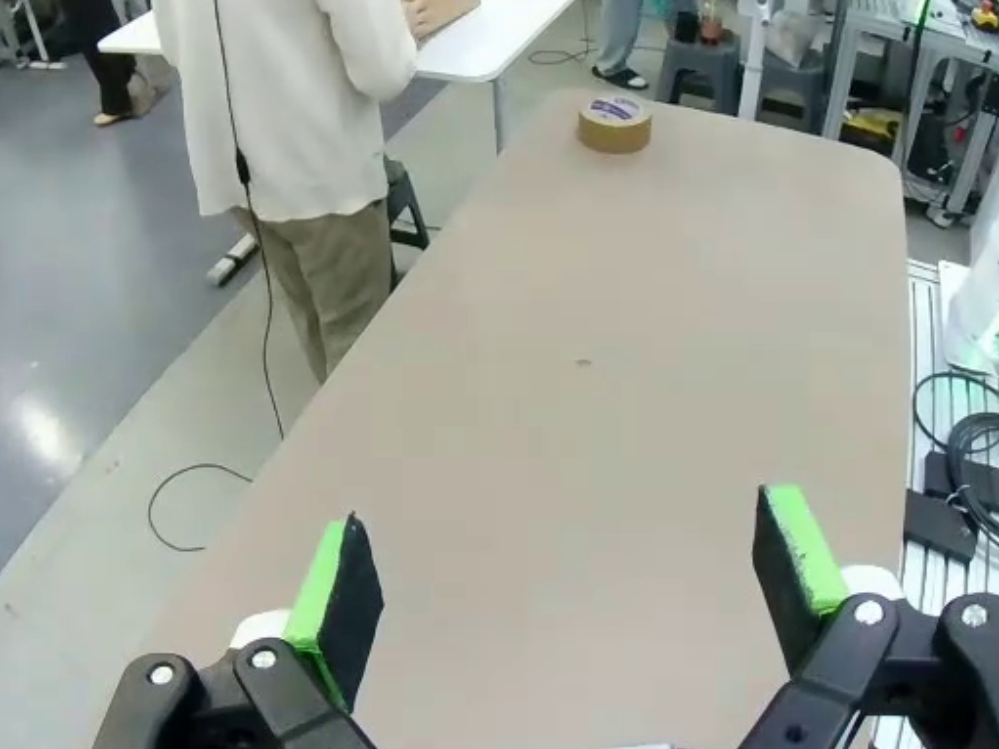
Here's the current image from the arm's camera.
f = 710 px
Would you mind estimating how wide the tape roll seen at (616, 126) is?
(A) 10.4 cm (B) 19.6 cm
A
